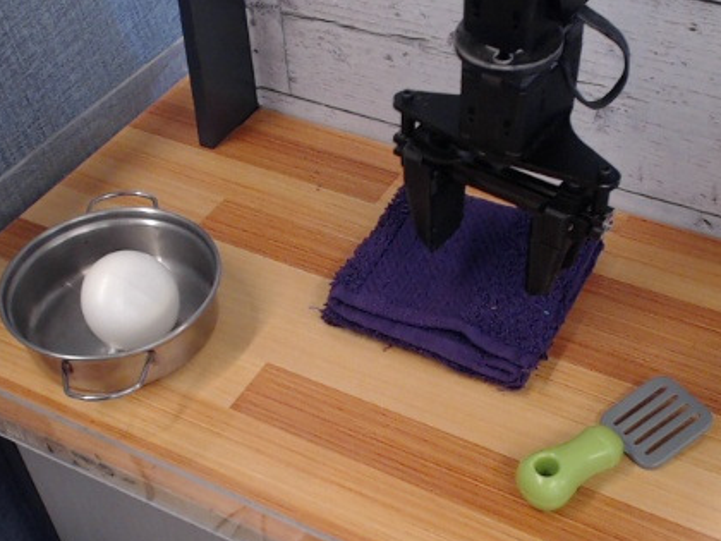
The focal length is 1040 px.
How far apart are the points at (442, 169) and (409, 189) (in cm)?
1.7
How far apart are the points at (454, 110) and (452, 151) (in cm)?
1.8
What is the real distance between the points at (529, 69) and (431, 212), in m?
0.10
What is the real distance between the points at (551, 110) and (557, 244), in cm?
5.3
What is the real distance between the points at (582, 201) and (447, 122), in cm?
6.4
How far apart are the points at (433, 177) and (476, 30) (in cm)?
7.8
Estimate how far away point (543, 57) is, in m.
0.38
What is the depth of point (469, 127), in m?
0.41
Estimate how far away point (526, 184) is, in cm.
42.6
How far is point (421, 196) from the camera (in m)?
0.45
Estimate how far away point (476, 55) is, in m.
0.38
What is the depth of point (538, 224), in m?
0.42
